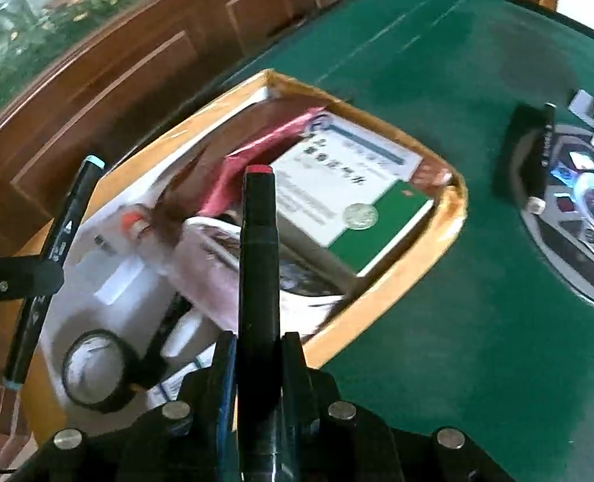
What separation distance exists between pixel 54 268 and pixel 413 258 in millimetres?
200

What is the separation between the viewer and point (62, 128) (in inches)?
30.53

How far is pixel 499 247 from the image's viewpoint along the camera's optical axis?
229 mm

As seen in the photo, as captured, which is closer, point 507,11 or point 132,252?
point 132,252

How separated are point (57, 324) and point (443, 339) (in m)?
0.292

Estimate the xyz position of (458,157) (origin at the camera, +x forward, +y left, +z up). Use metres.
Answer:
(0.276, -0.138, 0.070)

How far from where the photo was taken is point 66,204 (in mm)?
173

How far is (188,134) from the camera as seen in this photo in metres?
0.302

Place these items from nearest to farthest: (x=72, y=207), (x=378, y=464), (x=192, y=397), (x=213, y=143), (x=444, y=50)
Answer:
(x=378, y=464), (x=192, y=397), (x=72, y=207), (x=213, y=143), (x=444, y=50)

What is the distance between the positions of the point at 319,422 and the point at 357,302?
10.4cm

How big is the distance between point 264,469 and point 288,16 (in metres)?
1.469

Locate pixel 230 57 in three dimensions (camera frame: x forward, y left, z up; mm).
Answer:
(1116, 219, 642)

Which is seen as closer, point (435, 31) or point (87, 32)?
point (435, 31)

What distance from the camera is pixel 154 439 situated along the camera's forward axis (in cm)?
6.5

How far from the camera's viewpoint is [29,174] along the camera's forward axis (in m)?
0.751

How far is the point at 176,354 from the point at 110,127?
94.2 cm

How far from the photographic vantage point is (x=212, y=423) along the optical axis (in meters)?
0.073

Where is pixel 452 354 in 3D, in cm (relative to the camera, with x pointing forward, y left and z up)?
(19.9, -9.8, -6.9)

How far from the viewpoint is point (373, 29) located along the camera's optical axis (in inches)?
16.00

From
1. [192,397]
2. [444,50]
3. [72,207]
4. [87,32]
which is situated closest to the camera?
[192,397]

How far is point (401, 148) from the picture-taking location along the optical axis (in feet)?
0.776

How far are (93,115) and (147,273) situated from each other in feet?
2.703

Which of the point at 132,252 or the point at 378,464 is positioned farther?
the point at 132,252
